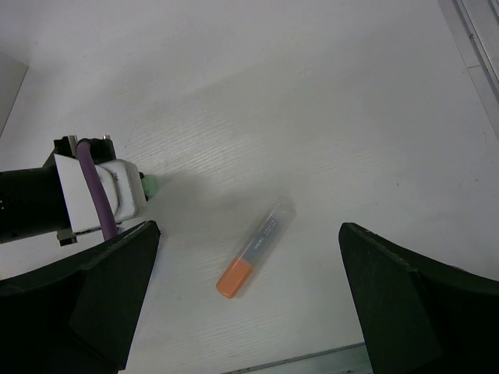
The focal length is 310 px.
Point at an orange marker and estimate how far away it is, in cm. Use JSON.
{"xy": [253, 249], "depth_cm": 33.9}
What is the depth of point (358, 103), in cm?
32.4
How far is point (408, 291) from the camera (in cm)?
8.3
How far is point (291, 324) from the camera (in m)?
0.325
